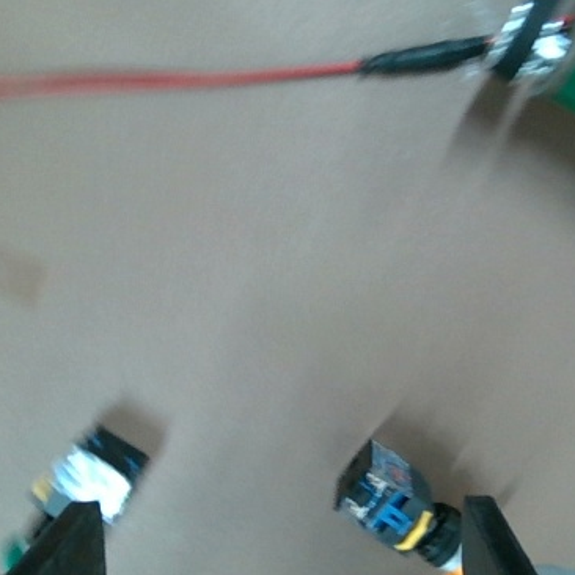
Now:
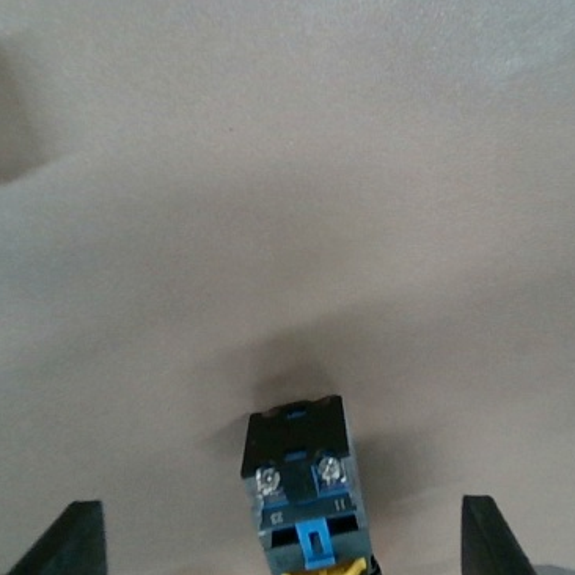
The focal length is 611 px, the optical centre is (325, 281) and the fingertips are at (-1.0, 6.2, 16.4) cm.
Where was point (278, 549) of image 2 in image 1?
[383, 533]
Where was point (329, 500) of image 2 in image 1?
[383, 495]
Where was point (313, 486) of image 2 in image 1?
[372, 492]
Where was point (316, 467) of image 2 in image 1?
[365, 482]
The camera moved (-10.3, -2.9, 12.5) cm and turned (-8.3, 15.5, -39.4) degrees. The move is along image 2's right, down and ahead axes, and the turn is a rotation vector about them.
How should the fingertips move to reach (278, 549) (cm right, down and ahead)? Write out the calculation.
Same point in image 1: (383, 533)
Lens distortion: small
With the camera's turn undone = (383, 533) rotated by (8.3, -15.5, 39.4) degrees = (85, 374)
Shift in x = 85 - 278 = -193 px
Pixels from centre = 85 - 325 = -240 px
Depth = (focal length · move right - pixels from centre · move ahead) / shift = (611 · (-10.3) - (-240) · 12.5) / (-193) = (-6293.3 - (-3000)) / (-193) = -3293.3 / (-193) = 17.1 cm
Right of the camera = (x - centre x) · depth / focal length = (278 - 325) · 17.1 / 611 = -1.3 cm
Down from the camera = (y - centre y) · depth / focal length = (549 - 281) · 17.1 / 611 = 7.5 cm
Offset = (right, down, depth) - fingertips = (-1.3, 7.5, 17.1) - (-1.0, 6.2, 16.4) = (-0.3, 1.3, 0.7) cm
Is that point where the fingertips would close? maybe
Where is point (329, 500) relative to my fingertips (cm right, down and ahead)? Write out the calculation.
Same point in image 1: (383, 495)
Lens distortion: small
With the camera's turn undone = (383, 495) rotated by (8.3, -15.5, 39.4) degrees = (109, 345)
Shift in x = 109 - 329 = -220 px
Pixels from centre = 109 - 325 = -216 px
Depth = (focal length · move right - pixels from centre · move ahead) / shift = (611 · (-10.3) - (-216) · 12.5) / (-220) = (-6293.3 - (-2700)) / (-220) = -3593.3 / (-220) = 16.3 cm
Right of the camera = (x - centre x) · depth / focal length = (329 - 325) · 16.3 / 611 = 0.1 cm
Down from the camera = (y - centre y) · depth / focal length = (500 - 281) · 16.3 / 611 = 5.8 cm
Offset = (right, down, depth) - fingertips = (0.1, 5.8, 16.3) - (-1.0, 6.2, 16.4) = (1.1, -0.4, -0.1) cm
Is that point where the fingertips would close? yes
